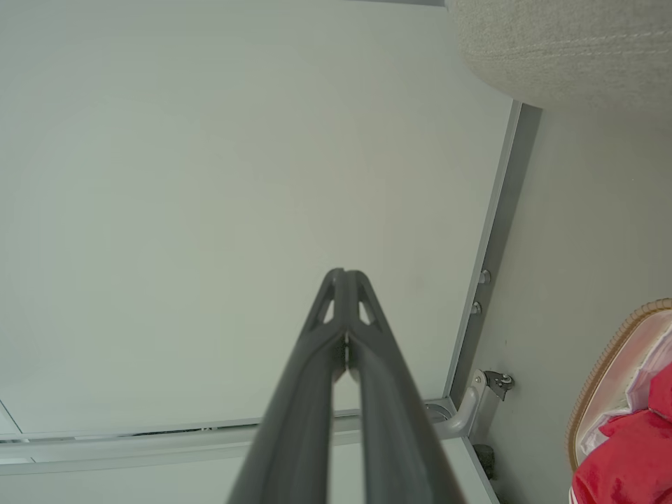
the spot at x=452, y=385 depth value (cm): 110.6
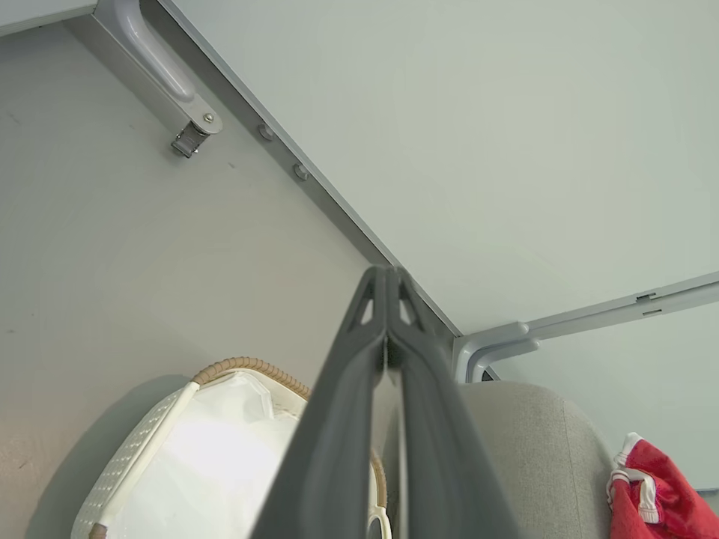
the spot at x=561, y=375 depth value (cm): 94.3
